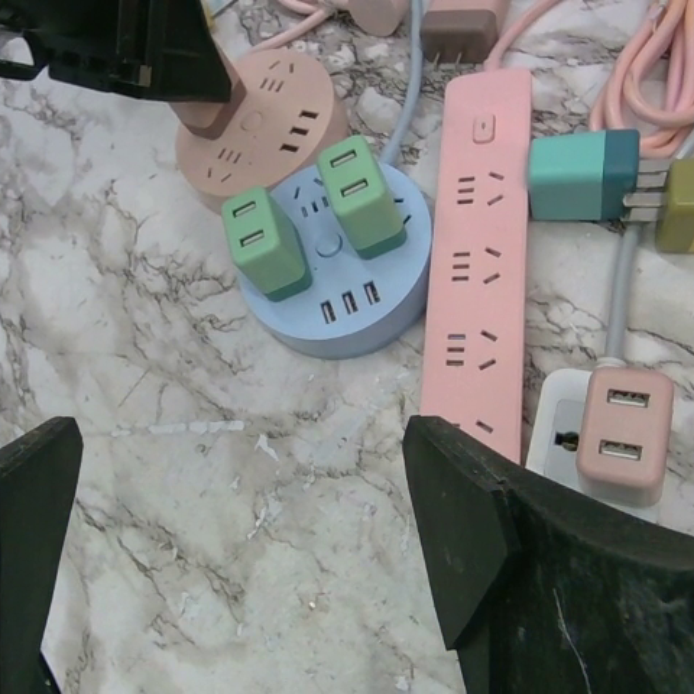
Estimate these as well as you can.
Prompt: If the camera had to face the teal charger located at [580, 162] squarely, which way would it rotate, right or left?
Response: right

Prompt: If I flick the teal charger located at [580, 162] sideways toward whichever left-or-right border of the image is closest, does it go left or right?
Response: right

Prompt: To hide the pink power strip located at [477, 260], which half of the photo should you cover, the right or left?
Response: right

